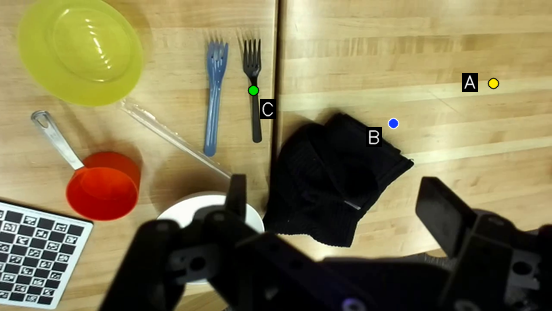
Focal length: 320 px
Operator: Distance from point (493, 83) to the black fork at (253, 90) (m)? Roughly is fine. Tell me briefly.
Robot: Around 0.44 m.
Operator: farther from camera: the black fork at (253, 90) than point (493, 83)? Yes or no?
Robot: No.
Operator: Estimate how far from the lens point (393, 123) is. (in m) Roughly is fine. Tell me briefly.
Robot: The camera is 0.55 m from point (393, 123).
